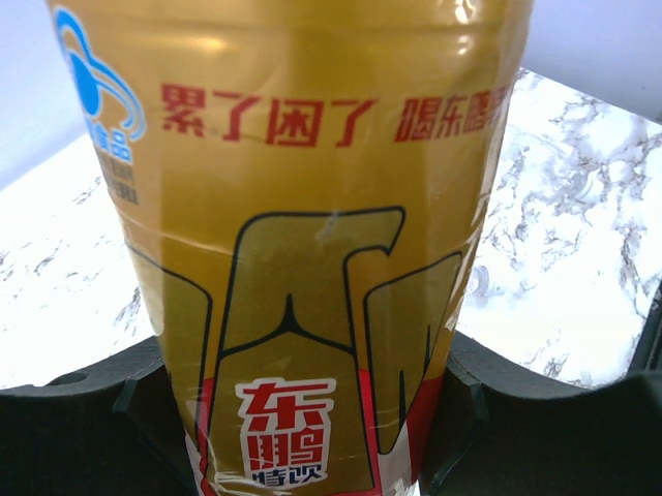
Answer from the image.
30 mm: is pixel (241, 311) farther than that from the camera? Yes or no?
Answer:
yes
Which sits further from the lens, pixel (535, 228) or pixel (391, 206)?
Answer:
pixel (535, 228)
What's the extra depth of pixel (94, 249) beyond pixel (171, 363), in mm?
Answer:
400 mm
